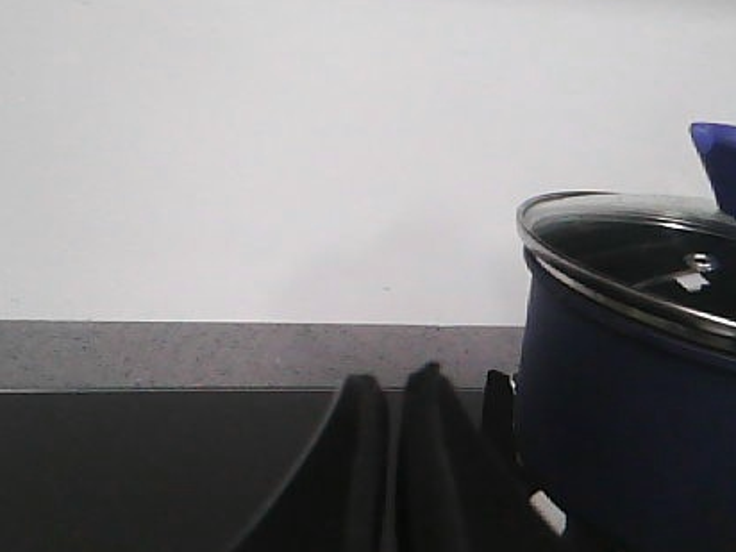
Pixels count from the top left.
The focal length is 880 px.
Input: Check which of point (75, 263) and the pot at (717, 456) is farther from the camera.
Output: Comparing point (75, 263) with the pot at (717, 456), the object at greater depth is point (75, 263).
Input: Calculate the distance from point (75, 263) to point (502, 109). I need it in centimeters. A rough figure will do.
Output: Taking depth into account, point (75, 263) and point (502, 109) are 29 centimeters apart.
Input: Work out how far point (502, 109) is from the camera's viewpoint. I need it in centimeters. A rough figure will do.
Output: Seen from the camera, point (502, 109) lies at a depth of 56 centimeters.
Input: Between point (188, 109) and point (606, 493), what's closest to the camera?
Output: When point (188, 109) and point (606, 493) are compared by distance to the camera, the closer is point (606, 493).
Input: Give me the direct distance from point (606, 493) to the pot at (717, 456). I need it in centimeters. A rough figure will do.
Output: The actual distance between point (606, 493) and the pot at (717, 456) is close to 4 centimeters.
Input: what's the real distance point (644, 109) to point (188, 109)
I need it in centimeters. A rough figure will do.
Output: The distance from point (644, 109) to point (188, 109) is 29 centimeters.
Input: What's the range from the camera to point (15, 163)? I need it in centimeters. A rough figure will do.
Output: The picture puts point (15, 163) at a depth of 53 centimeters.
